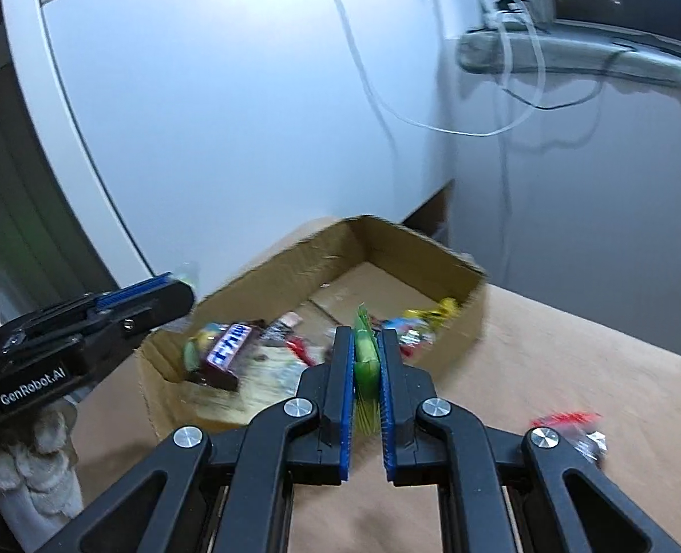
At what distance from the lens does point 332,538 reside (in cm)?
18.1

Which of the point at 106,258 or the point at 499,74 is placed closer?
the point at 106,258

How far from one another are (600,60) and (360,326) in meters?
0.58

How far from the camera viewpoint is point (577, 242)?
58.6cm

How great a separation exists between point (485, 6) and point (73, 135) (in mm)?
814

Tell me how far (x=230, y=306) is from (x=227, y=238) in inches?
5.33

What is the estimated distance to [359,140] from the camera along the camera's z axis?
0.51 metres

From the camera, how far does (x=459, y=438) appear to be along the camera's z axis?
2.59 inches

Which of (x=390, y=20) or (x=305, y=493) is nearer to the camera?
(x=305, y=493)

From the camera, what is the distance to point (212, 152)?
359mm

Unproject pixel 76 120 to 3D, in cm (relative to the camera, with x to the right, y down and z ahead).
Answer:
(-25.4, -13.9, 23.9)

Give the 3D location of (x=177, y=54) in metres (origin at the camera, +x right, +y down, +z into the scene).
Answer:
(-0.173, -0.224, 0.282)

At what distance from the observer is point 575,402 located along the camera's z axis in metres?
0.20

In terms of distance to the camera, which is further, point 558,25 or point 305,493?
point 558,25

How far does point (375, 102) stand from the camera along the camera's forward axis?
0.50 m

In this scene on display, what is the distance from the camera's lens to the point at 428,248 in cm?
28.8

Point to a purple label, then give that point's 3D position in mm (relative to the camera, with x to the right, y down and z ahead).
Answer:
(228,351), at (-79, 54, 238)

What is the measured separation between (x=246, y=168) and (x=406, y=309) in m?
0.25
